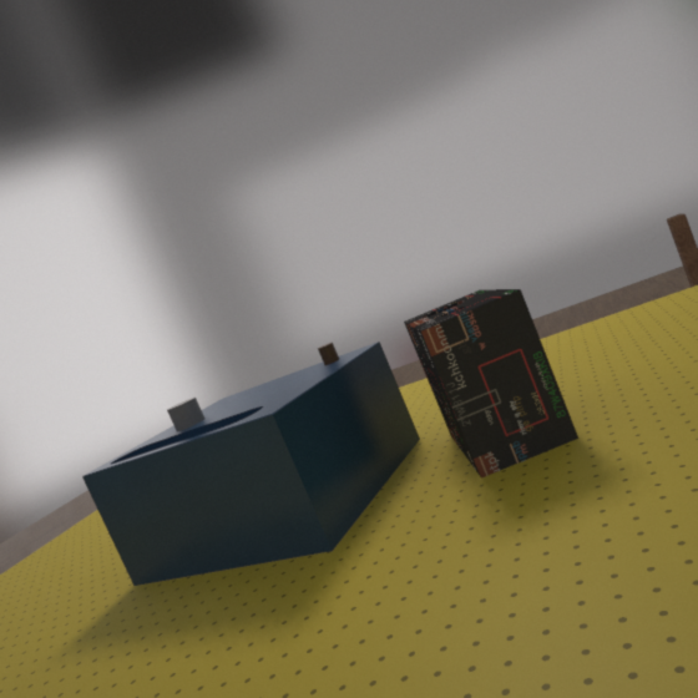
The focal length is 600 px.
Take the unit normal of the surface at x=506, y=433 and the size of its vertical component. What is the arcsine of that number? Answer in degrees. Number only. 0
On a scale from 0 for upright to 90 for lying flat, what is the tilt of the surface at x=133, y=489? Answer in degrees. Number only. 0
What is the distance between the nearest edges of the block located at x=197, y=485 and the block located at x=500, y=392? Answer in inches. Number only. 0.9
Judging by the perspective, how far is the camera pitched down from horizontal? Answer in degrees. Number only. 5
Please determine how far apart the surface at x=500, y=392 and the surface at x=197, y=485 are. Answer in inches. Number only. 5.8
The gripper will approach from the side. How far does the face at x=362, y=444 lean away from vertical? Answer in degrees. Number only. 0
